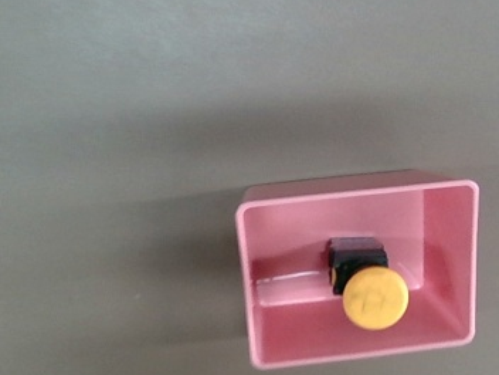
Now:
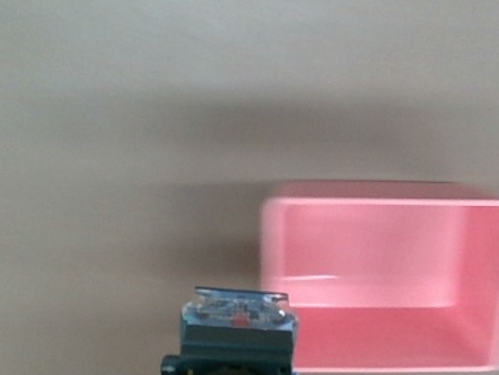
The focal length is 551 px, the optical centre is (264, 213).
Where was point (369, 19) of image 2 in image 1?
[312, 25]
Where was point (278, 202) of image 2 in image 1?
[244, 206]
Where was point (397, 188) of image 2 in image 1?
[357, 180]
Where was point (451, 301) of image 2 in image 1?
[420, 283]
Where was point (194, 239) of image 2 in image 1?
[172, 250]
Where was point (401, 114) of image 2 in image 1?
[354, 111]
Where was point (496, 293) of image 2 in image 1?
[461, 269]
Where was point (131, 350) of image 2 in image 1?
[123, 364]
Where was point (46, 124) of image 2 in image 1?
[17, 156]
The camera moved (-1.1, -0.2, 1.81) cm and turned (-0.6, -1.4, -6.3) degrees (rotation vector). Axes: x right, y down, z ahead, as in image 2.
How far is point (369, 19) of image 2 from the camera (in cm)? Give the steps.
Match in image 1: (312, 25)
Lens distortion: small
With the camera's turn undone = (312, 25) rotated by (0.6, 1.4, 6.3) degrees = (347, 25)
Shift in x = 347 − 369 = -22 px
Pixels from centre = 347 − 264 = 83 px
Depth = (focal length × move right − pixels from centre × move ahead) / shift = (551 × (-1.1) − 83 × 1.81) / (-22) = (-606.1 − 150.23) / (-22) = -756.33 / (-22) = 34.4 cm
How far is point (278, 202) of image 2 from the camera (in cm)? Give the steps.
Match in image 1: (244, 206)
Lens distortion: small
With the camera's turn undone = (244, 206) rotated by (0.6, 1.4, 6.3) degrees = (259, 199)
Shift in x = 259 − 278 = -19 px
Pixels from centre = 259 − 264 = -5 px
Depth = (focal length × move right − pixels from centre × move ahead) / shift = (551 × (-1.1) − (-5) × 1.81) / (-19) = (-606.1 − (-9.05)) / (-19) = -597.05 / (-19) = 31.4 cm
